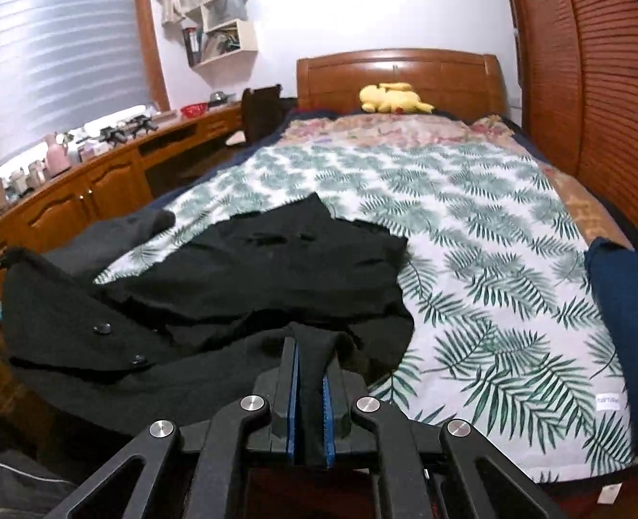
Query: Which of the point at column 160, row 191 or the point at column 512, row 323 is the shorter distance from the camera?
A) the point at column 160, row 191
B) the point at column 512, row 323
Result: B) the point at column 512, row 323
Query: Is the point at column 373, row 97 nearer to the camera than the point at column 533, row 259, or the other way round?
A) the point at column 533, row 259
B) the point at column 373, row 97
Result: A) the point at column 533, row 259
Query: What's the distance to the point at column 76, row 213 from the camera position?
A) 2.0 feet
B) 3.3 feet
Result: B) 3.3 feet
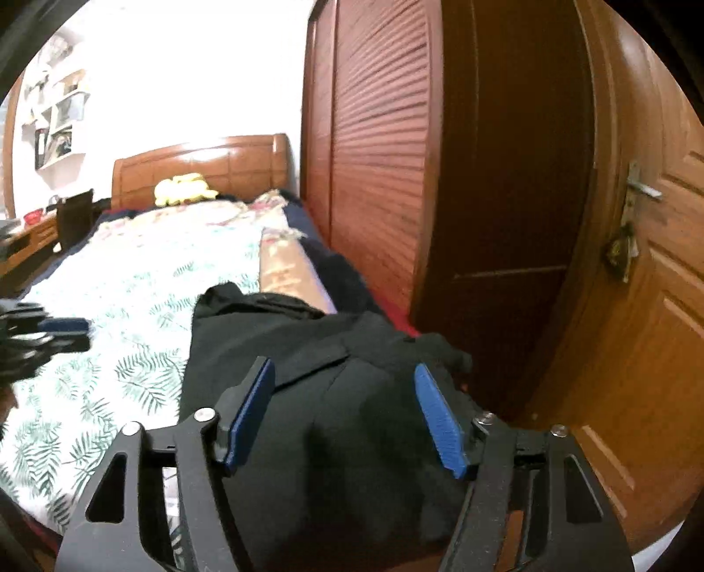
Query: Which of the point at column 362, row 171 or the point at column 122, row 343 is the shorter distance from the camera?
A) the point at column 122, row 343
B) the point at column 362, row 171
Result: A) the point at column 122, row 343
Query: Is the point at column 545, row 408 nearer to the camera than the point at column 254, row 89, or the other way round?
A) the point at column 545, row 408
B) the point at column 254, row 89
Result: A) the point at column 545, row 408
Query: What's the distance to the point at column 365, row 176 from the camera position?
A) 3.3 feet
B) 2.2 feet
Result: B) 2.2 feet
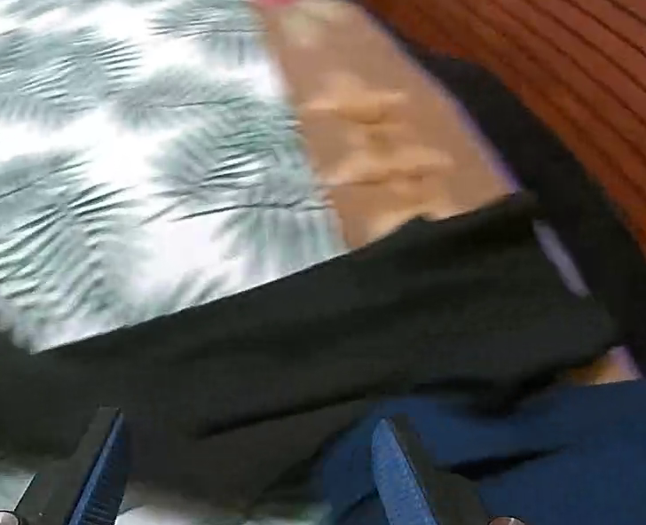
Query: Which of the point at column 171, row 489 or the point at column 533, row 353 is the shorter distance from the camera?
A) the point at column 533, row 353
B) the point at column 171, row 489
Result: B) the point at column 171, row 489
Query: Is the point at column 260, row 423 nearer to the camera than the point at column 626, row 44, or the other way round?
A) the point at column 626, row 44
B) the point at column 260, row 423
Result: B) the point at column 260, row 423
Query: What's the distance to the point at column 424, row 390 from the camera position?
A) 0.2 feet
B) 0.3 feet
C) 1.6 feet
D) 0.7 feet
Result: D) 0.7 feet
